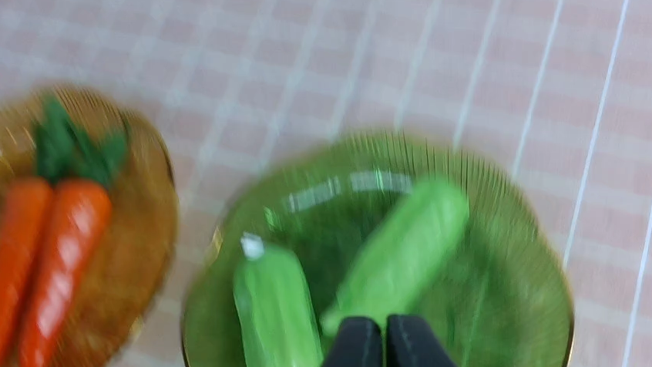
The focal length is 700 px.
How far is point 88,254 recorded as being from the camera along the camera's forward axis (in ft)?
1.649

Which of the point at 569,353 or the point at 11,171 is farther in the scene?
the point at 11,171

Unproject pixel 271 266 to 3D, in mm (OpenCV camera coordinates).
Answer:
(-34, 52, 437)

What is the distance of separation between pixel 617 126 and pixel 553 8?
3.93 inches

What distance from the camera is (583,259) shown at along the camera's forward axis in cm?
43.3

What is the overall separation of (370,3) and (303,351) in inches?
10.64

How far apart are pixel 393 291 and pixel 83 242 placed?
0.230m

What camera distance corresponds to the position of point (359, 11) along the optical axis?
53.4cm

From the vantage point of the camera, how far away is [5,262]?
0.504 m

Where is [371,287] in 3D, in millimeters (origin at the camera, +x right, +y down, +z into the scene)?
(26, 61, 405)

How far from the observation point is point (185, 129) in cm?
54.1

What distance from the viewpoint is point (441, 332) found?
43.4cm

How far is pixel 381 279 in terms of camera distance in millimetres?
405

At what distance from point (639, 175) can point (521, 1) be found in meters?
0.152

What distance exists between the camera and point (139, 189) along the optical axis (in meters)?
0.514

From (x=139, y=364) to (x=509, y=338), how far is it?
0.812 ft

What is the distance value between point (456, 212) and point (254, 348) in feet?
0.473

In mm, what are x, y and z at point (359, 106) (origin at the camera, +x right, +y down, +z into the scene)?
(25, -56, 510)

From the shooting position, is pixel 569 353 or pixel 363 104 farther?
pixel 363 104

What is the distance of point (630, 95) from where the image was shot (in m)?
0.461

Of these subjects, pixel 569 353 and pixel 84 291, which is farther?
pixel 84 291
